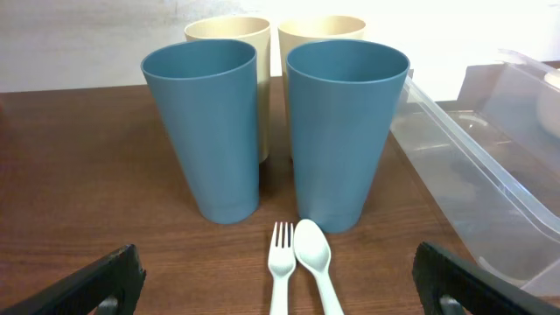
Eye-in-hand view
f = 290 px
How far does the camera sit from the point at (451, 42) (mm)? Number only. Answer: 589
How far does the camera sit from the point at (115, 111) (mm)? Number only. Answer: 509
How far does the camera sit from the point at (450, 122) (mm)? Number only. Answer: 247
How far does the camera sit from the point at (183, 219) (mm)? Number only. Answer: 311
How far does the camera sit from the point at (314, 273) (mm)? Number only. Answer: 247
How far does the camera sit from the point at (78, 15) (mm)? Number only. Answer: 508
